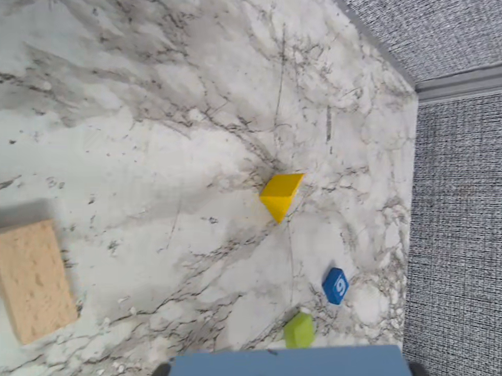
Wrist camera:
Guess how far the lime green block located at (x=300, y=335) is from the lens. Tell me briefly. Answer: Somewhere near 14.5 inches.
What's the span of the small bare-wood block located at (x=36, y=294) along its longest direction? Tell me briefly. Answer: I'd put the small bare-wood block located at (x=36, y=294) at 2.3 inches.
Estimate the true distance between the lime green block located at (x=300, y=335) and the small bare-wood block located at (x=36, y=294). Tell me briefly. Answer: Estimated: 9.9 inches.
